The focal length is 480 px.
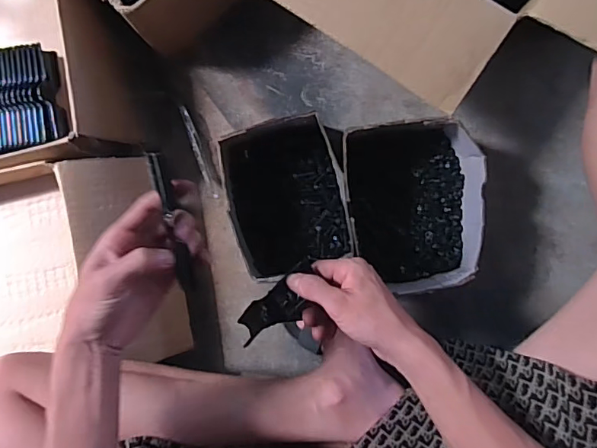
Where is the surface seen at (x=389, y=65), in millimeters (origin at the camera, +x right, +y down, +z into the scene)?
(102, -179, 535)

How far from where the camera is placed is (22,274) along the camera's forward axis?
623 mm

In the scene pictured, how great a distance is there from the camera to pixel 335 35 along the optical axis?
0.538 metres

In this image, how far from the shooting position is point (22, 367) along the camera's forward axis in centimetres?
49.3

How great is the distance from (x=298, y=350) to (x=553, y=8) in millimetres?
522

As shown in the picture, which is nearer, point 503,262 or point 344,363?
point 344,363

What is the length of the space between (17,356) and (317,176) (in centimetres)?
41.2

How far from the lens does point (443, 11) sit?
530 millimetres

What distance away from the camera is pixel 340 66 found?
683 millimetres

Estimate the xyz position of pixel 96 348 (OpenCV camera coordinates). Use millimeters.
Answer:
(-171, 104, 412)

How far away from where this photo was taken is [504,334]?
26.09 inches

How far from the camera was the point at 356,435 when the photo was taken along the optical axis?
0.518 metres

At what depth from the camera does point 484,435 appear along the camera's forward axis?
408mm

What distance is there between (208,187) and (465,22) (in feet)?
1.283

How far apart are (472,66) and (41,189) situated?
54.5 cm

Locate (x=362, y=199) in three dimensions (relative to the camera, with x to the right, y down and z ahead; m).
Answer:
(0.086, -0.035, 0.655)

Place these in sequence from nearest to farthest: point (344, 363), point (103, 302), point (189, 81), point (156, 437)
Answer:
point (103, 302)
point (156, 437)
point (344, 363)
point (189, 81)

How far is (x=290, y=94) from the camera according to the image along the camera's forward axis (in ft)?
2.243

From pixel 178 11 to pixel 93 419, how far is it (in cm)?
48.2

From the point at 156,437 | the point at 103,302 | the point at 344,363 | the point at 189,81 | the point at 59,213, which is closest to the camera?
the point at 103,302

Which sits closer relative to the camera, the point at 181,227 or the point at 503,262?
the point at 181,227

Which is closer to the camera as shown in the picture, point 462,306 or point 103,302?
point 103,302

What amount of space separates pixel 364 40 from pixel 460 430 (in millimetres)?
400
